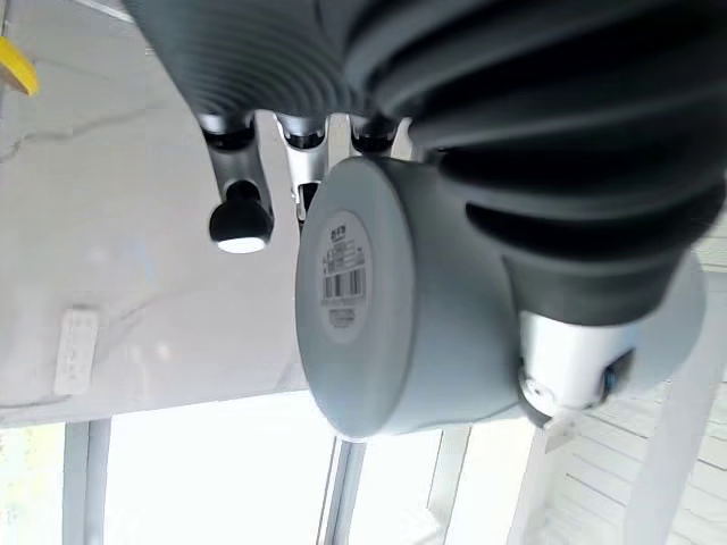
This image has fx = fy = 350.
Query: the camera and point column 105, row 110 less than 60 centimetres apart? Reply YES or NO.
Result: NO
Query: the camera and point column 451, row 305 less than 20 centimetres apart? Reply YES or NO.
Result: YES
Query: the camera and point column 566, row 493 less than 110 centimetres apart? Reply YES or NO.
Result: NO
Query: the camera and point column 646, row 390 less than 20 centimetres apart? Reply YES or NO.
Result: YES
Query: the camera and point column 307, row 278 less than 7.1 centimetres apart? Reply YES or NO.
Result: NO
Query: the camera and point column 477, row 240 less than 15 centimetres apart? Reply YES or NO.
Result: YES
